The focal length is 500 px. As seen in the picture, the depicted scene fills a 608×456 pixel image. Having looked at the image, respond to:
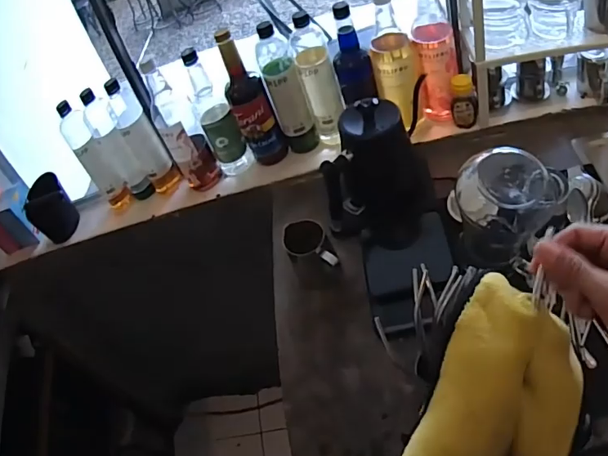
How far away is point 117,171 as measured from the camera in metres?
1.02

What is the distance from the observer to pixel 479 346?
0.31 metres

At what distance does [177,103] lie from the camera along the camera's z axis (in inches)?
89.11

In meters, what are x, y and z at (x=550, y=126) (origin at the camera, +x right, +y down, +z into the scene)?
(0.457, -0.195, 0.849)

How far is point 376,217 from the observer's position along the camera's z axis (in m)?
0.88

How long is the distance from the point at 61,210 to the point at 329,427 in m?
0.79

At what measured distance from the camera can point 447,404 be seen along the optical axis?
0.32m

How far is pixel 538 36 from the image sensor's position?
76.7 centimetres

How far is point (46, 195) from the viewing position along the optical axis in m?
1.04

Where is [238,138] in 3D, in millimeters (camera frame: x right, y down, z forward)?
(-133, -168, 959)

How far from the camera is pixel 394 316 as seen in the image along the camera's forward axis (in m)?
0.74

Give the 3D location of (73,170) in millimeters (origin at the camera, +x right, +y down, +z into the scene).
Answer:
(-1387, -302, 2706)

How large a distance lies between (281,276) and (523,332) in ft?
1.84

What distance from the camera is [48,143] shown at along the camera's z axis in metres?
2.56
